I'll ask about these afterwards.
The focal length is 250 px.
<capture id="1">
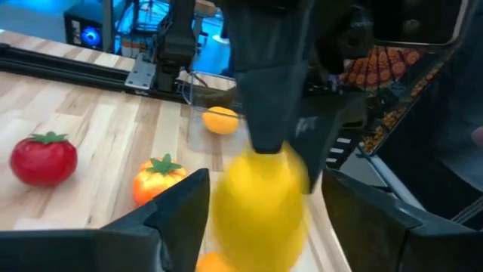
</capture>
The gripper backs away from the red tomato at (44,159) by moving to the right.
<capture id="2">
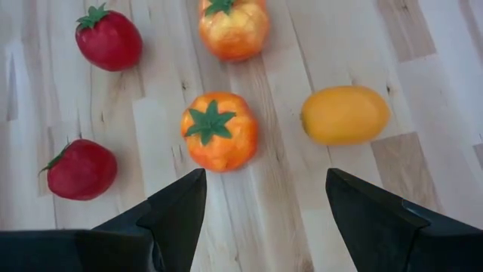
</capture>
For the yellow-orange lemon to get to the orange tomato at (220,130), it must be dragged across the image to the left.
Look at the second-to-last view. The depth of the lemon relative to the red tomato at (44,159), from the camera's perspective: closer.
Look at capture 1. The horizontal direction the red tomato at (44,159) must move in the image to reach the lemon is right.
